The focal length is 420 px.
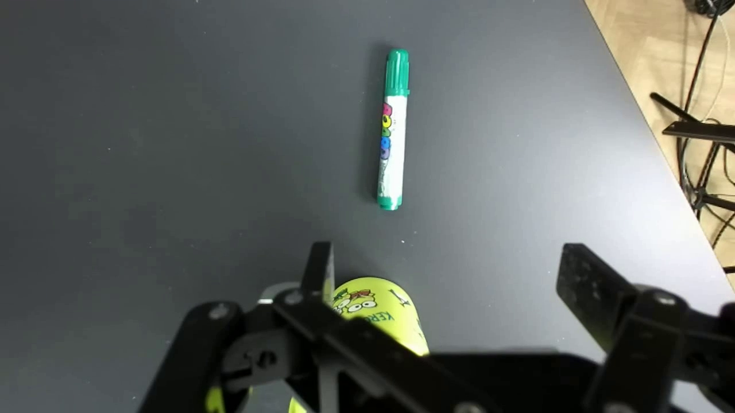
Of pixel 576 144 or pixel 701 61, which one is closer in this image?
pixel 576 144

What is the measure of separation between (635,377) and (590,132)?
0.977 feet

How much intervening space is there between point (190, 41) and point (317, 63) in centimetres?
9.4

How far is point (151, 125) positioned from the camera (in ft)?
1.060

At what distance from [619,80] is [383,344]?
0.327 m

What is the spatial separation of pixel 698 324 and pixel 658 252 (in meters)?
0.297

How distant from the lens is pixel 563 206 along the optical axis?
349 millimetres

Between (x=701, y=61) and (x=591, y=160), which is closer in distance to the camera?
(x=591, y=160)

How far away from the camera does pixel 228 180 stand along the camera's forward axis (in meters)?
0.336

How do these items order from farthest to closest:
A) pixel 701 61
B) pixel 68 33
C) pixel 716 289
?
pixel 701 61, pixel 716 289, pixel 68 33

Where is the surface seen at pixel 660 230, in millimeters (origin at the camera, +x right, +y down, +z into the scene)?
(246, 18, 357)

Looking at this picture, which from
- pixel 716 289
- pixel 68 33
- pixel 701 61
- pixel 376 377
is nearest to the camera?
pixel 376 377

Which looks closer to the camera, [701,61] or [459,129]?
[459,129]

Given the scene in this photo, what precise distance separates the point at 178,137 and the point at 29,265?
0.556ft

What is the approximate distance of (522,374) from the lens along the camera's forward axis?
89mm

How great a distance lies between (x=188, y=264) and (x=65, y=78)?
6.53 inches

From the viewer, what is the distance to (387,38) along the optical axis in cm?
31.2

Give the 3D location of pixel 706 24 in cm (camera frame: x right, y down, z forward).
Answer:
(85.5, -46.9, 107.3)

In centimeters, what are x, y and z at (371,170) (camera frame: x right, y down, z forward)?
(0.1, -3.1, 33.7)

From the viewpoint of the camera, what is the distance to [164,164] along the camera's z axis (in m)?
0.331

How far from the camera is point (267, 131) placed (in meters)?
0.327

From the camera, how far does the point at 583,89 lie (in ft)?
1.065

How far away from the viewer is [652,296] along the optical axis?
117 mm
